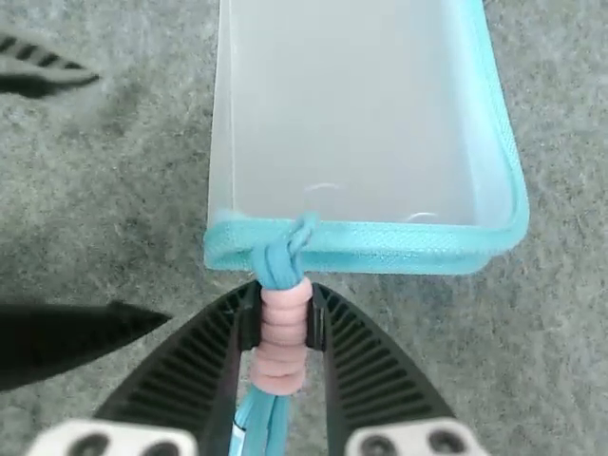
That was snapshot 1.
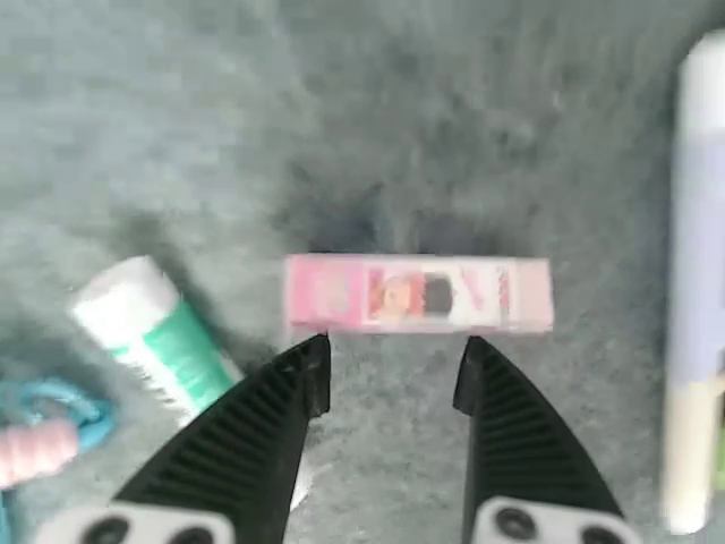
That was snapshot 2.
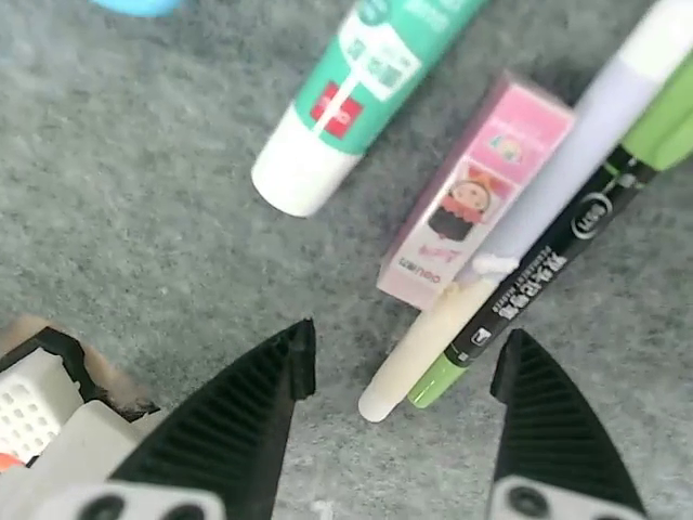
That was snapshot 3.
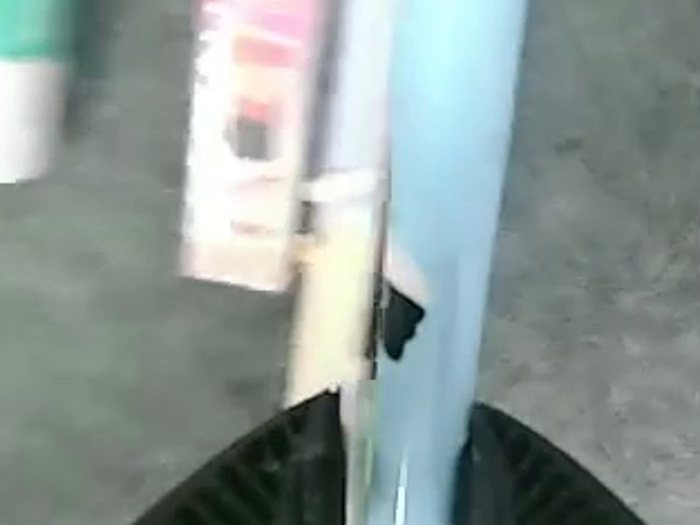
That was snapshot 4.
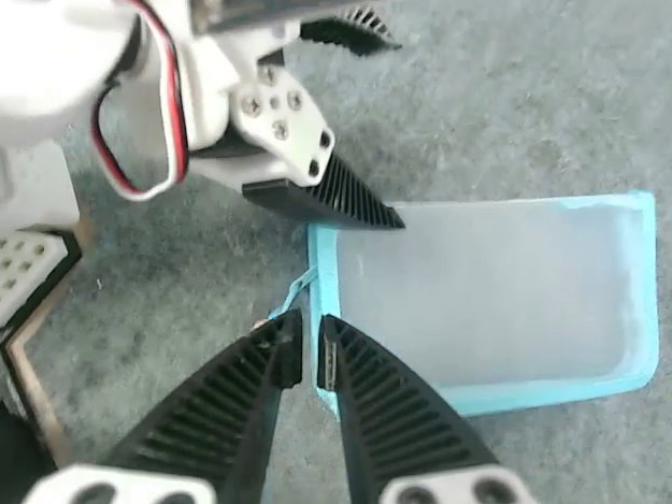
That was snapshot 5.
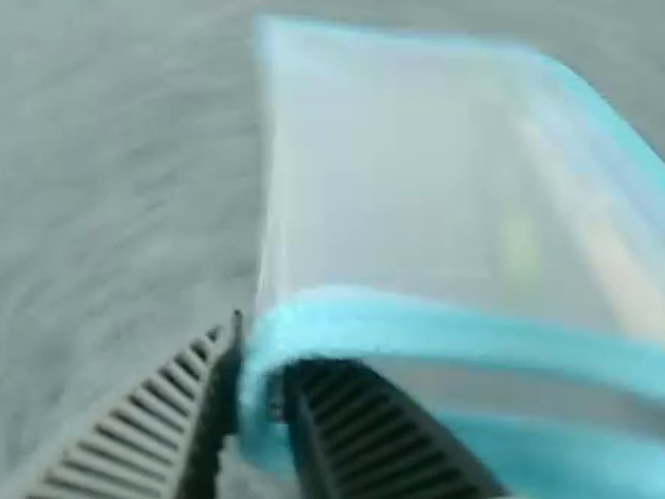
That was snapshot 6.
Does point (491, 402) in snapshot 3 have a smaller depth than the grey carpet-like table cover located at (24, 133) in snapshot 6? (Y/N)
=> Y.
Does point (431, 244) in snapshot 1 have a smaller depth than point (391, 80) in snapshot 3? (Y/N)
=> N.
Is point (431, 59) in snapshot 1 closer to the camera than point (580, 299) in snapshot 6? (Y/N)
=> N.
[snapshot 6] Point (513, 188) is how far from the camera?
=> Around 22 cm.
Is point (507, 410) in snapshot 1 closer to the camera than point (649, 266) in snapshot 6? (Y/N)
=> N.
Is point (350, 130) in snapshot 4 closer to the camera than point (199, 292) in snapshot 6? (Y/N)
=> Y.
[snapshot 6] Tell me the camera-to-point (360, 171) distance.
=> Around 23 cm.
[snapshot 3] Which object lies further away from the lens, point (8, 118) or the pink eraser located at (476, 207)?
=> Point (8, 118).
